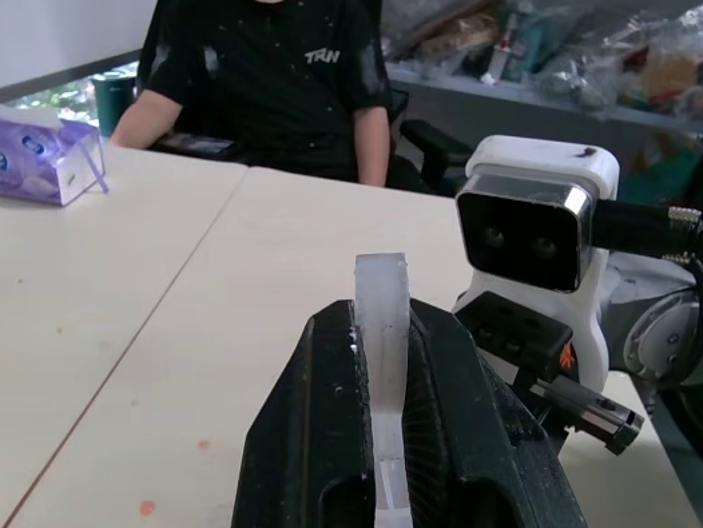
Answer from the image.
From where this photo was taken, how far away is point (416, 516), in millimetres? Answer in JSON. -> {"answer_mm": 70}
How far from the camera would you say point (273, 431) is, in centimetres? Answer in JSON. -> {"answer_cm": 6.6}
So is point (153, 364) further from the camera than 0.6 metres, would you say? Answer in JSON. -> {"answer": false}
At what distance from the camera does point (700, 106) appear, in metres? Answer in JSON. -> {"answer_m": 1.422}
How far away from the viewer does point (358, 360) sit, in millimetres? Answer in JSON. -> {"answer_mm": 77}
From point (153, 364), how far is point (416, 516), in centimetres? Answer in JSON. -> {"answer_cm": 31.0}
